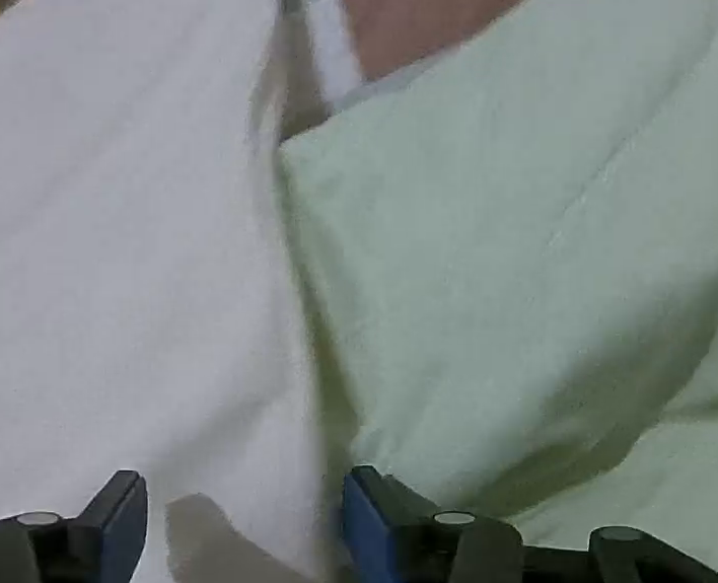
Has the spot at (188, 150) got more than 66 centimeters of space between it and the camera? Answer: no
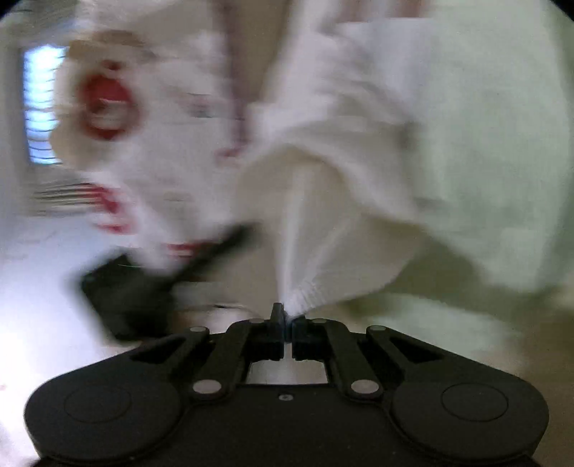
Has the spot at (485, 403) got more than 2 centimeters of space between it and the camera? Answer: yes
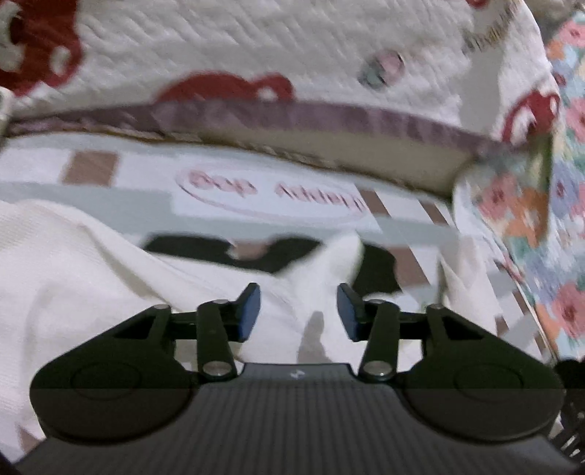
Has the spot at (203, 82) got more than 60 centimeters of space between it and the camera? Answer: no
